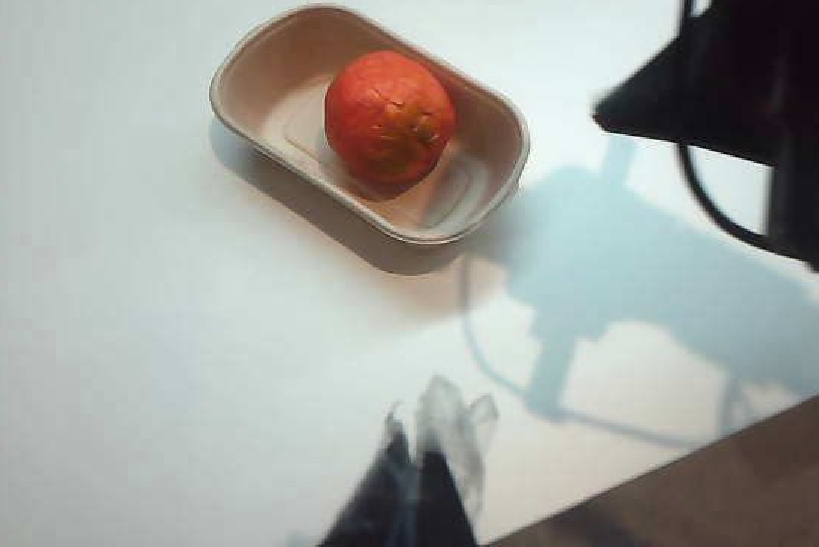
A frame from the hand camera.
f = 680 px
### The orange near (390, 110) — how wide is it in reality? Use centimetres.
approx. 7.5 centimetres

